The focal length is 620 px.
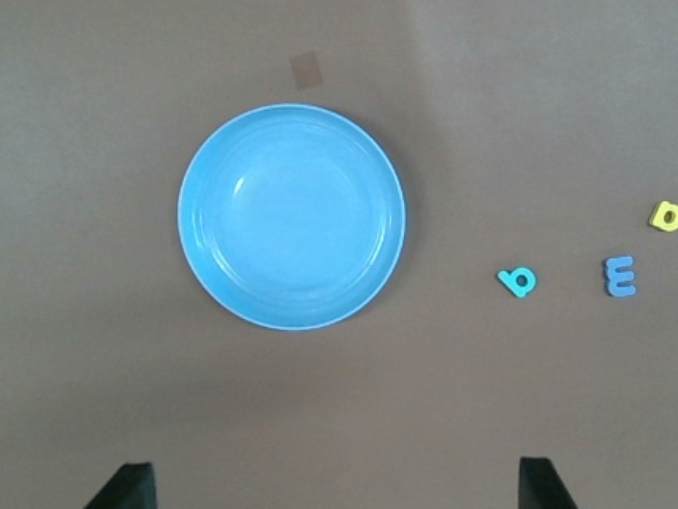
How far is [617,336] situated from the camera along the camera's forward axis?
1.824 ft

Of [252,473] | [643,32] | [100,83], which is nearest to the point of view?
[643,32]

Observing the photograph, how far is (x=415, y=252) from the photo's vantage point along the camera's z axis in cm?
55.7

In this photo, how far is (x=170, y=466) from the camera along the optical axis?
60.8 centimetres

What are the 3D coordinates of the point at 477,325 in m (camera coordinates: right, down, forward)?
(0.129, 0.066, 0.564)

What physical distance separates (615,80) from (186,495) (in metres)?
0.559

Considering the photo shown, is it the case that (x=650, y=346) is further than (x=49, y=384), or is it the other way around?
(x=49, y=384)

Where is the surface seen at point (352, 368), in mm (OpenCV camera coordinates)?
(14, 107, 579)

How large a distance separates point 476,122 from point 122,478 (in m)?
0.457

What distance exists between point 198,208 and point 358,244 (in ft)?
0.475

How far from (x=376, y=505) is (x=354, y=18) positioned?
455mm

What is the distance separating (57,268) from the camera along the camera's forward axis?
585 mm

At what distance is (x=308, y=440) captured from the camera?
1.947ft

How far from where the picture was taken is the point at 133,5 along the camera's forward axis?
54.2 centimetres

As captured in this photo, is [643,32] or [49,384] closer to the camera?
[643,32]

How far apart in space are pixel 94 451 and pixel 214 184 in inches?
11.36

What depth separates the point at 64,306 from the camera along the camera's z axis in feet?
1.937

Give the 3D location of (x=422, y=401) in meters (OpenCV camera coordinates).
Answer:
(0.079, 0.139, 0.579)

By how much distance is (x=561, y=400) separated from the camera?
1.868ft

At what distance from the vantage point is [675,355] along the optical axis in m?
0.555

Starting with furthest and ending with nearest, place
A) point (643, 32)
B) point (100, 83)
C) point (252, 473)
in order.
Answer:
point (252, 473)
point (100, 83)
point (643, 32)

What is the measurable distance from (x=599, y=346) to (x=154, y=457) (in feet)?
1.435

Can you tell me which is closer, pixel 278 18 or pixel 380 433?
pixel 278 18
